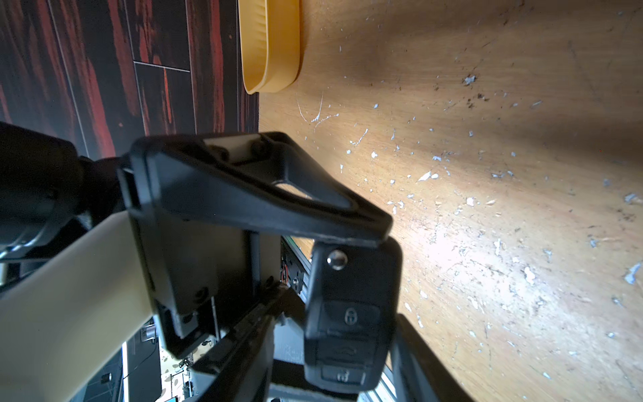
Calculate the tool-frame translation, excluding approach, that aligns the gripper with the black car key located at (353, 288). Give it in centimeters. Round it. Answer in a sentence. Lining the jaws up with the black car key located at (353, 288) requires a translation of 1 centimetre right and 3 centimetres up.
For this image, determine the depth of the black car key located at (353, 288). Give it in centimeters. Round it. Answer in a sentence. The scene depth at the black car key located at (353, 288) is 8 centimetres.
